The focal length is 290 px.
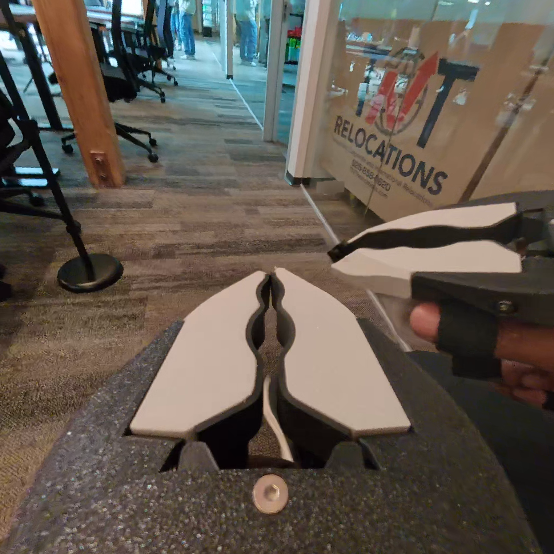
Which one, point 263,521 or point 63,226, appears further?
point 63,226

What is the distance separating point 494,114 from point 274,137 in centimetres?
231.2

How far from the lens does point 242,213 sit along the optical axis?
1.82 metres

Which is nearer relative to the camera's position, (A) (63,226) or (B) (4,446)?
(B) (4,446)

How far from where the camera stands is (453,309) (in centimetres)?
13.5

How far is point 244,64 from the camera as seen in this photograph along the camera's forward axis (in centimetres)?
451.8

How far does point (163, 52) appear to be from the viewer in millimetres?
4322

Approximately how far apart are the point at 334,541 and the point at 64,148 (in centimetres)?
285.4

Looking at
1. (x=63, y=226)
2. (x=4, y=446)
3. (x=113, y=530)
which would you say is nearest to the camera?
(x=113, y=530)

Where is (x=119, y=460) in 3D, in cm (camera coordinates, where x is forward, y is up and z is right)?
(5.6, -3.7, -3.1)

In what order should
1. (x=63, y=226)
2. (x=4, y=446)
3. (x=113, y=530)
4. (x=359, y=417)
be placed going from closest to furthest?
(x=113, y=530) → (x=359, y=417) → (x=4, y=446) → (x=63, y=226)

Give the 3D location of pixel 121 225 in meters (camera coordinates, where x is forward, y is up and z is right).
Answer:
(1.574, 0.268, -0.835)

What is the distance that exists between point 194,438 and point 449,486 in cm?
5.0

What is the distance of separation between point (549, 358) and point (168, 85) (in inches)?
224.93

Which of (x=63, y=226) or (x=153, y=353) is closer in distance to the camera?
(x=153, y=353)

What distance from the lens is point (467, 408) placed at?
229 mm

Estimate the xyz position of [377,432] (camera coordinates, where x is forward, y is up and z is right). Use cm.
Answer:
(6.2, -3.4, 2.2)

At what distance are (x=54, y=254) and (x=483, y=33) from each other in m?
1.84

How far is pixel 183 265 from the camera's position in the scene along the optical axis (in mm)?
1374

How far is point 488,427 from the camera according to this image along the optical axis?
0.732ft

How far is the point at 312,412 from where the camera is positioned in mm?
66

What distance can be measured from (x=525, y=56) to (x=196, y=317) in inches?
49.56

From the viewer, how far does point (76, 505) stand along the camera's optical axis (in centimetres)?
4.9
